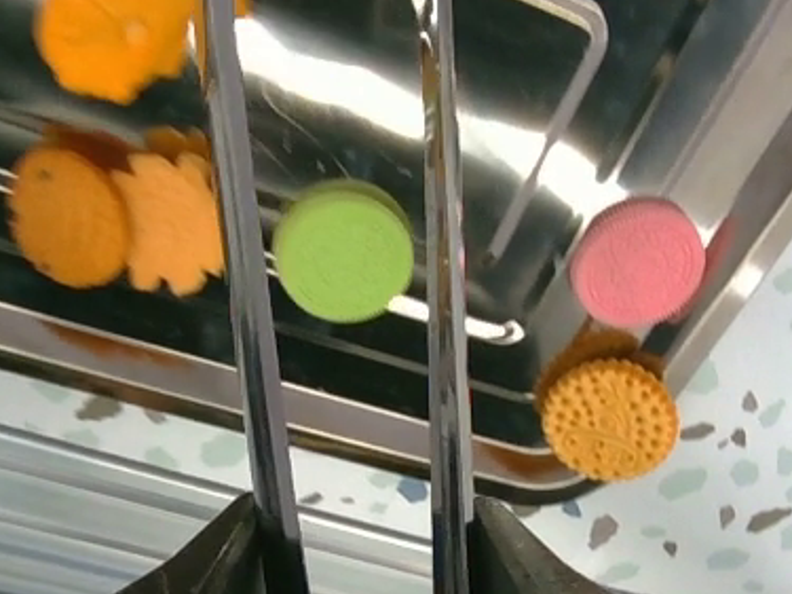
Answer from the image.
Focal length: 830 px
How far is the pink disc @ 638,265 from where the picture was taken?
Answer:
278 mm
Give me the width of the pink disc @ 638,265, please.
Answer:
43 mm
